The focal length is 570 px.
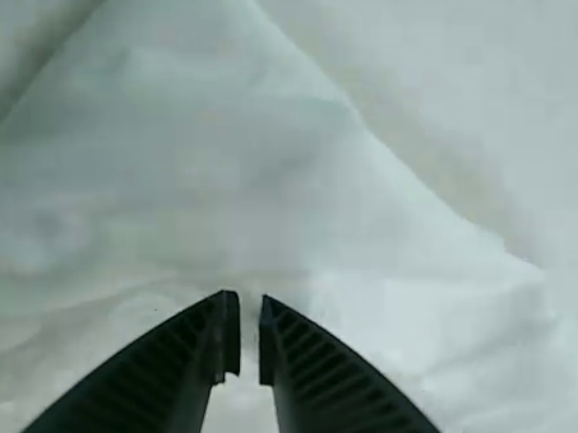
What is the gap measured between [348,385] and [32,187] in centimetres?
9.4

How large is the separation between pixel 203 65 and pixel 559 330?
0.14m

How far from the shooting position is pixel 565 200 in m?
0.17

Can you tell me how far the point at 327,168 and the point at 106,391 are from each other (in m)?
0.09

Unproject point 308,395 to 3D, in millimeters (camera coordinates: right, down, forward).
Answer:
(3, 31, 98)

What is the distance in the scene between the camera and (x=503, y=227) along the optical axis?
0.17 meters

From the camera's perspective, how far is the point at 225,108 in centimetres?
15.1

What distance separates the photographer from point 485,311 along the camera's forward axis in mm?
178

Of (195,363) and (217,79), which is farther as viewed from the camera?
(217,79)

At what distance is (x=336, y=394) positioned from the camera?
0.322ft

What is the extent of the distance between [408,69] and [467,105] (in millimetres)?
20

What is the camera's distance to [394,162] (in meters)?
0.16

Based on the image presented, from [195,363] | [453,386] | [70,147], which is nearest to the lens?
[195,363]

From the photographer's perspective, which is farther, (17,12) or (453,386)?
(453,386)

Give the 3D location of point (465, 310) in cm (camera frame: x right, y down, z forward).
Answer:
(5.3, 2.8, 17.6)

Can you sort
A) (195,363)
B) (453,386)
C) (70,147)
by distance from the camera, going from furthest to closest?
(453,386) → (70,147) → (195,363)

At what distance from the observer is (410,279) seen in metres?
0.17

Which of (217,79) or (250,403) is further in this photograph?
(250,403)

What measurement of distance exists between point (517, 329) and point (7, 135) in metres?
0.16

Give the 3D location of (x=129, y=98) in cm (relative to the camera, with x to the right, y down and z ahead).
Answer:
(-4.1, -3.0, 14.8)

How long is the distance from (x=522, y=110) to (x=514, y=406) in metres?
0.10

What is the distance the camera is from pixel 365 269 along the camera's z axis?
0.541 ft

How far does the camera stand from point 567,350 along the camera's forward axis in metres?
0.19
